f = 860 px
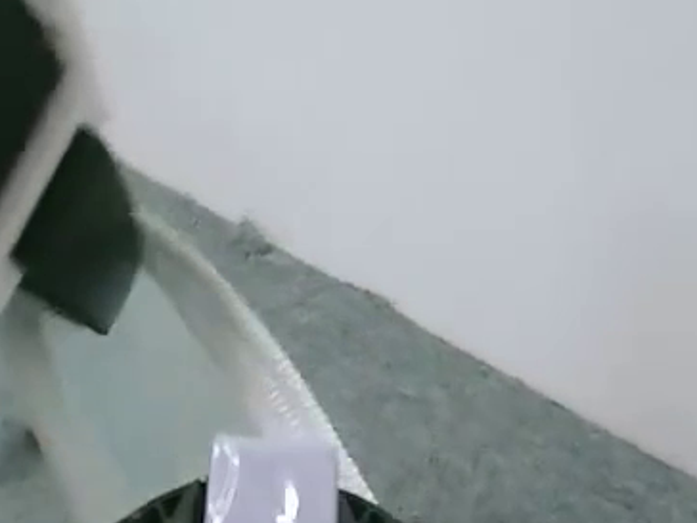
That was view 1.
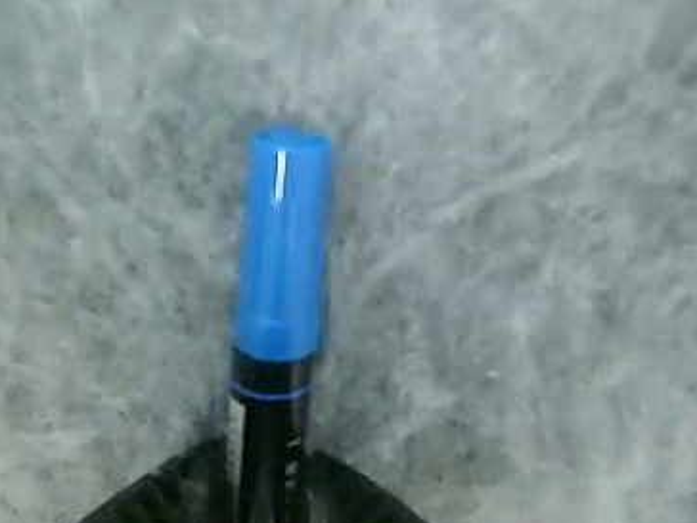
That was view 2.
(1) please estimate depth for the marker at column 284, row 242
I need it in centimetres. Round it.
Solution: I'd say 10 cm.
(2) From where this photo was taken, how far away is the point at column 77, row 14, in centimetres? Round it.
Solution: I'd say 9 cm.
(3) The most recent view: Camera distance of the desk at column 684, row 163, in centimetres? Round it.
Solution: I'd estimate 10 cm.
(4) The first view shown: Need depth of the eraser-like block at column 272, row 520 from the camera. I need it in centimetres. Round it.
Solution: Somewhere near 11 cm.
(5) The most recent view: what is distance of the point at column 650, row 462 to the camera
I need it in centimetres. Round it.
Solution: Estimated at 12 cm.
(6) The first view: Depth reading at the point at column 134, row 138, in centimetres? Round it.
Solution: The point at column 134, row 138 sits about 62 cm away.
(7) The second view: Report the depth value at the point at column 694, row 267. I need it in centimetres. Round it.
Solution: Estimated at 11 cm.
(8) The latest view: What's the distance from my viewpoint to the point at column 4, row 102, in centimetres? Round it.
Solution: 10 cm from the camera.
